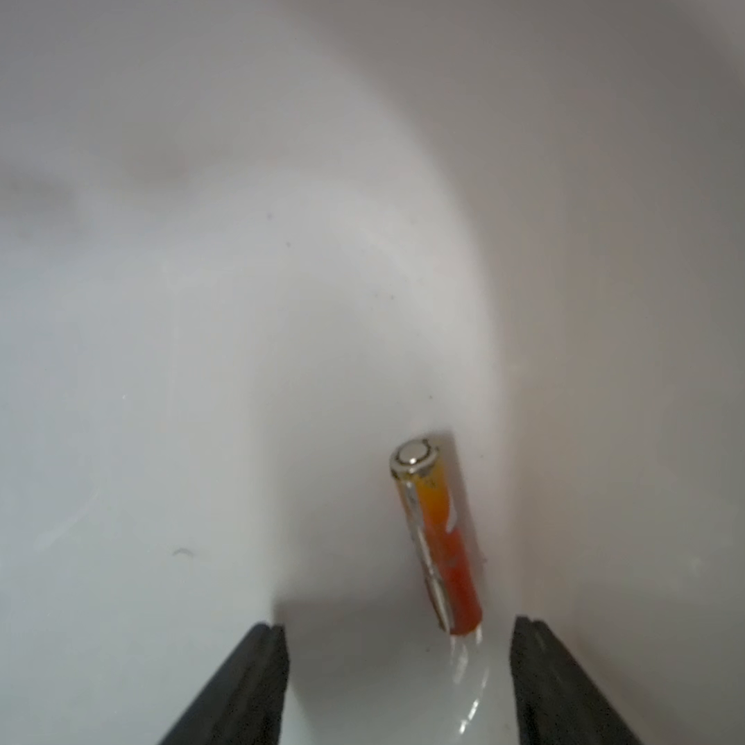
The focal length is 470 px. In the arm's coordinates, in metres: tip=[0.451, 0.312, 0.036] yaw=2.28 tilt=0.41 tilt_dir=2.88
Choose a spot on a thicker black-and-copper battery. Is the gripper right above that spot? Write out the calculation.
Thicker black-and-copper battery: pixel (417, 462)
Spot straight below the gripper: (384, 602)
Error right in the image ≈ 0.005 m
Error up in the image ≈ 0.034 m
Image right, in the arm's axes = (cos(yaw), sin(yaw)) = (cos(2.28), sin(2.28)) = (-0.651, 0.759)
Image up, in the arm's axes = (-sin(yaw), cos(yaw)) = (-0.759, -0.651)
Move = error right * image right + error up * image up = 0.005 * (-0.651, 0.759) + 0.034 * (-0.759, -0.651) = (-0.029, -0.018) m
Target = tip + move = (0.451, 0.312) + (-0.029, -0.018) = (0.422, 0.294) m
Length of the move = sqrt((-0.029)^2 + (-0.018)^2) = 0.034 m
Lined up (within 0.02 m)? 0.034 >= 0.02, so no
